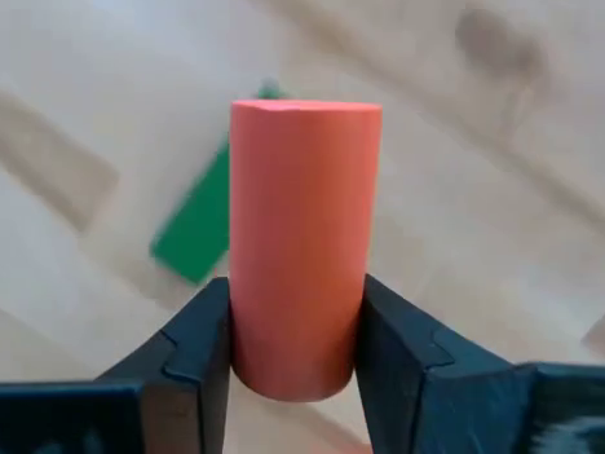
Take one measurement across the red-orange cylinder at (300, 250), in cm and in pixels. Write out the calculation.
Actual span ≈ 2.7 cm
Edges: (230, 249), (367, 251)
Span in the image = √((367 − 230)² + (251 − 249)²) = 137 px
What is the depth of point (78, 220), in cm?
17.5
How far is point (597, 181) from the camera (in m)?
0.16
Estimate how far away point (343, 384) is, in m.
0.09
